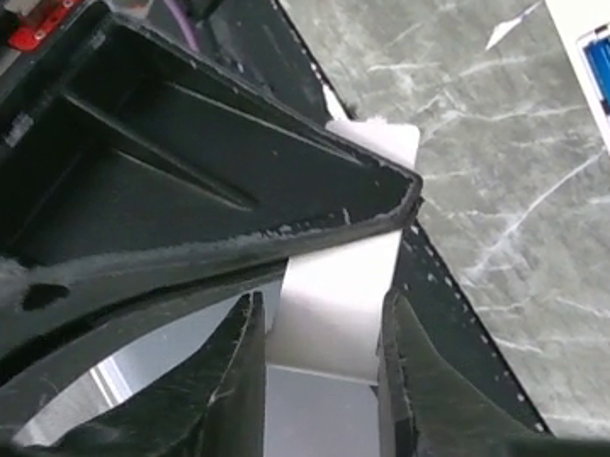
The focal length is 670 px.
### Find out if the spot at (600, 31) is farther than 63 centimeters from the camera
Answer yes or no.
no

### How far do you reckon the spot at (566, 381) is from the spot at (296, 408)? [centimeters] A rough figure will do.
26 centimeters

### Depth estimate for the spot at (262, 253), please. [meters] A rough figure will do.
0.14 meters

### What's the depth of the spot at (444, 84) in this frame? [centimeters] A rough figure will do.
37 centimeters

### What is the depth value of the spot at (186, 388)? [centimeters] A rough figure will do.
9 centimeters

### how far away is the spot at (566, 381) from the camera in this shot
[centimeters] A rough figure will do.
38 centimeters

